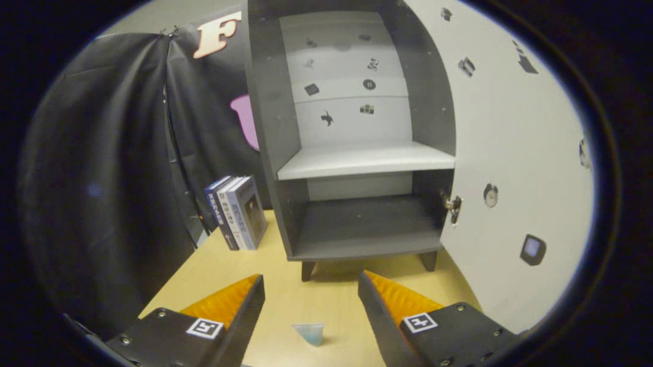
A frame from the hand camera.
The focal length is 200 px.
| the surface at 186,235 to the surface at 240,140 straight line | 60.3 centimeters |
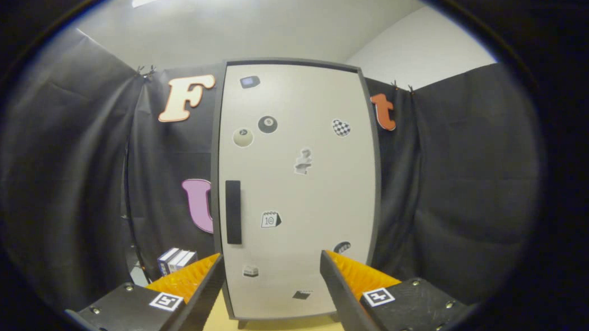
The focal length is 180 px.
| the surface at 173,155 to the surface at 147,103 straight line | 41.1 centimeters |
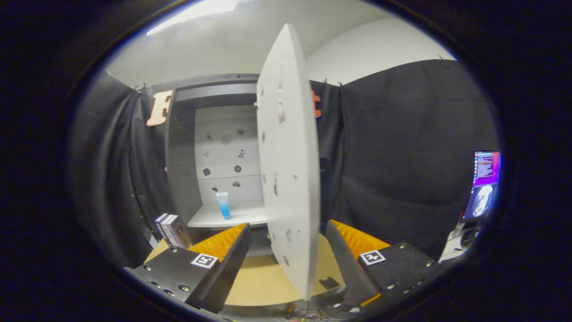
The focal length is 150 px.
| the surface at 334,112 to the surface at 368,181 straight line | 61.9 centimeters |
